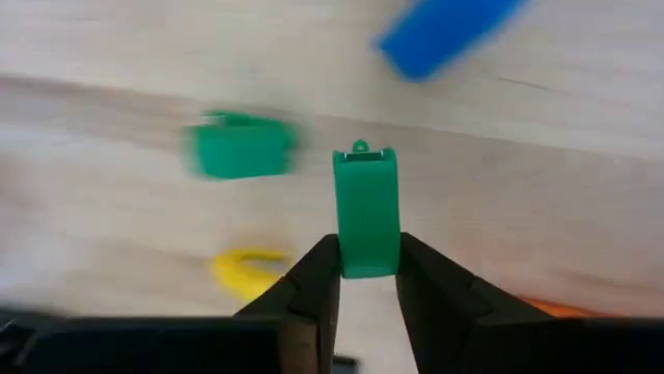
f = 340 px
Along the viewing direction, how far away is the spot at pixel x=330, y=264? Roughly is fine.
The depth is 0.08 meters.
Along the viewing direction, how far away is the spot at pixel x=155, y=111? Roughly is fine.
The depth is 0.15 meters.
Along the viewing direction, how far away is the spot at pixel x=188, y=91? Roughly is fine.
The depth is 0.14 meters.
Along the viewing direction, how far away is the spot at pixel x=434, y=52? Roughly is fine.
The depth is 0.10 meters.
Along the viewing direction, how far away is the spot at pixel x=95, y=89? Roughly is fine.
The depth is 0.14 meters.
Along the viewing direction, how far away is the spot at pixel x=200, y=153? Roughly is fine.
The depth is 0.13 meters.
